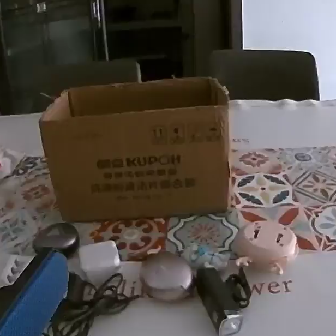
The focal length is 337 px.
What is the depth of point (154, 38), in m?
1.84
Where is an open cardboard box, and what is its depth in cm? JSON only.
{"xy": [139, 152], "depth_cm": 39.4}
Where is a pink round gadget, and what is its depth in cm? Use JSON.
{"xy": [265, 241], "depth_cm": 34.2}
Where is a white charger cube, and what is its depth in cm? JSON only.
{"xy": [97, 257], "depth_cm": 33.6}
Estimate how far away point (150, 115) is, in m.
0.37
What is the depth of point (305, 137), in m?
0.67
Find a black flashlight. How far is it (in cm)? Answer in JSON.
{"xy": [219, 303], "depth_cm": 28.1}
